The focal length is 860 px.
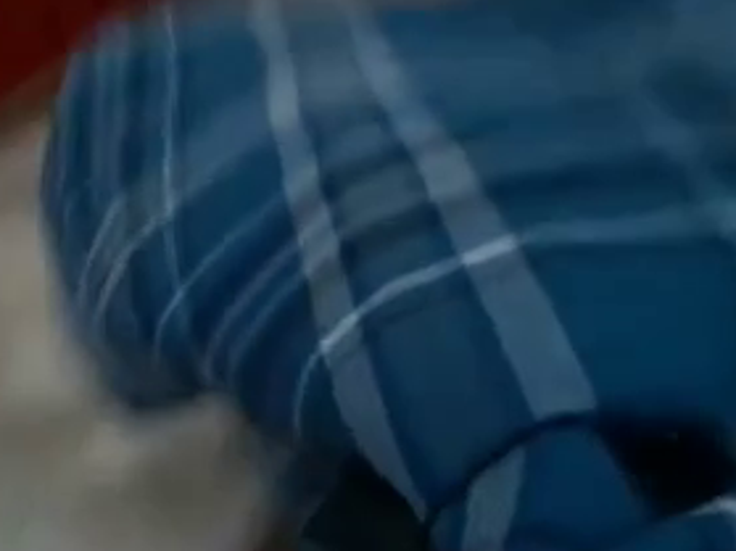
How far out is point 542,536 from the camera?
0.243 feet

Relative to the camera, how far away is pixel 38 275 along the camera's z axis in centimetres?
38.6

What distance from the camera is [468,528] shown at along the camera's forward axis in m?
0.079

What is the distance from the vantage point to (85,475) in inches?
13.02

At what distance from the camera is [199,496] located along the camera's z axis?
34.3cm

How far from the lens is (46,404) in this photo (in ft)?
1.121

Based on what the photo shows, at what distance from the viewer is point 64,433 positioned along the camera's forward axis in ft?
1.104

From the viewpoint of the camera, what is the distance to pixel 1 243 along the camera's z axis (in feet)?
1.267

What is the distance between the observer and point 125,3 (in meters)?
0.457
